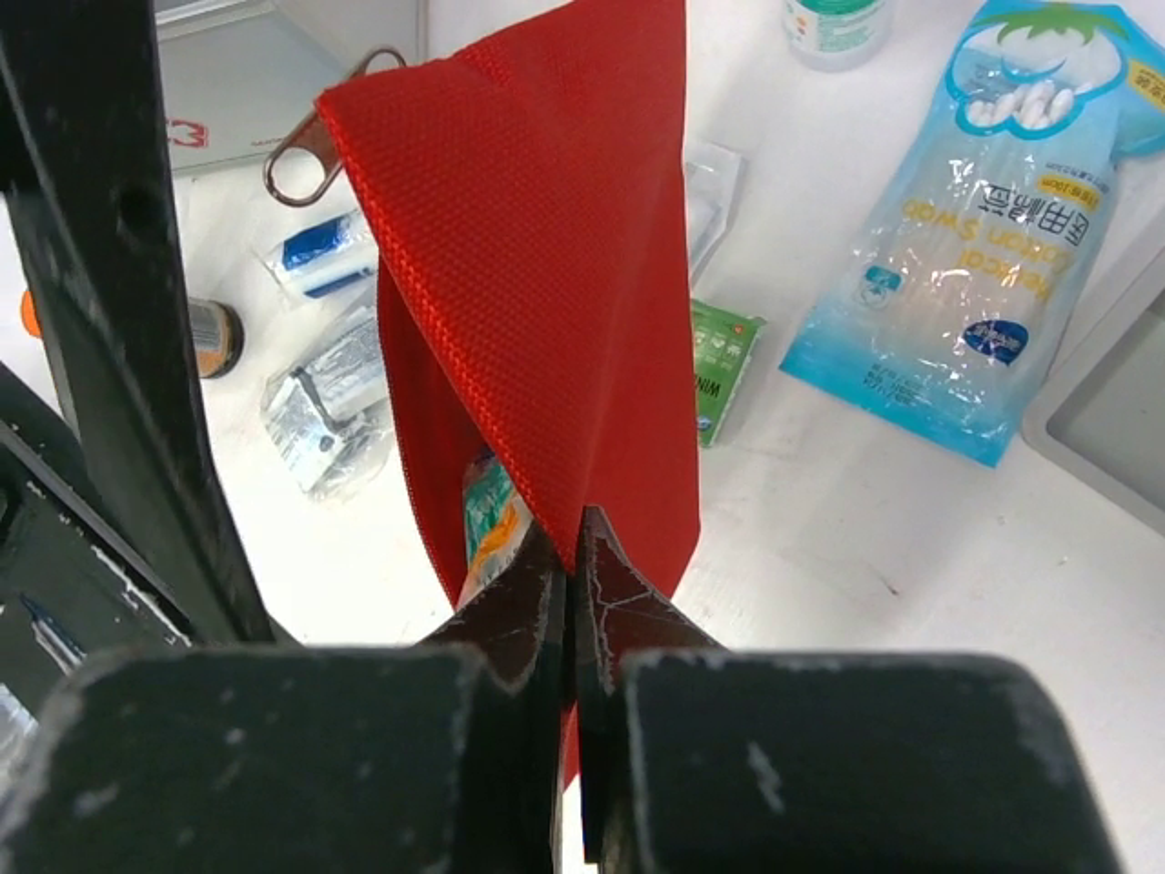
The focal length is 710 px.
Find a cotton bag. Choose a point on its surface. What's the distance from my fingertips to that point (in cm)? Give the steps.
Where the fingertips would meet: at (573, 519), depth ≈ 14.9 cm
Cotton bag: at (983, 219), depth ≈ 27.3 cm
Ahead = object depth − fingertip depth = 27.3 − 14.9 = 12.4 cm
Right of the fingertips ≈ 15.8 cm
Down from the fingertips ≈ -10.2 cm
Total distance = √(ahead² + right² + down²) = √(12.4² + 15.8² + (-10.2)²) = 22.5 cm
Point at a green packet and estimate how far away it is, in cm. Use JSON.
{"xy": [727, 366], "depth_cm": 29.8}
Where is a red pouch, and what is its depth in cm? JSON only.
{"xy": [528, 274], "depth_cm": 9.8}
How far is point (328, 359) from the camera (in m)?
0.366
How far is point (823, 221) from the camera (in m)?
0.306
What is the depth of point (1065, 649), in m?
0.274
